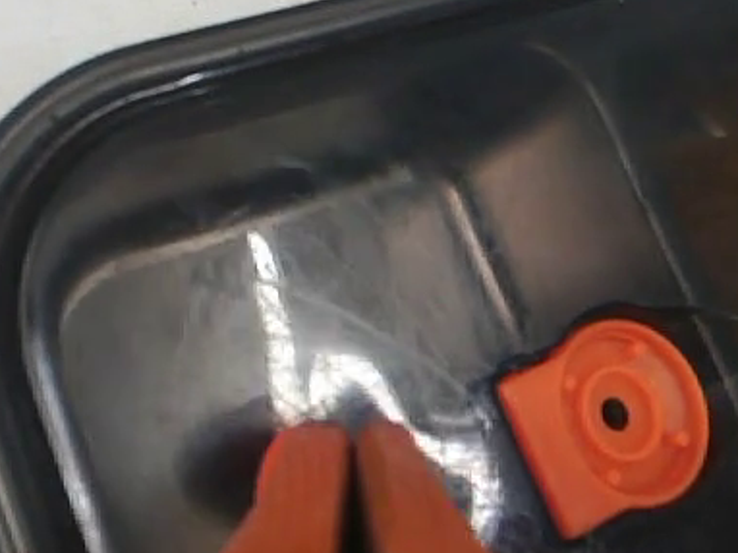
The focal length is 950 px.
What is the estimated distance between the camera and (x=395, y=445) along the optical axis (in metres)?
0.11

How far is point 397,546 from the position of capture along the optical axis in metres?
0.09

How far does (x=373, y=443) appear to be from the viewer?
0.366 feet

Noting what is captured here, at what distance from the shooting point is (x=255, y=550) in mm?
87

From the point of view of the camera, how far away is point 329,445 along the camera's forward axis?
10.9 centimetres

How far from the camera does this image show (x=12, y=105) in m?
0.17

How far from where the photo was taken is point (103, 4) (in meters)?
0.18
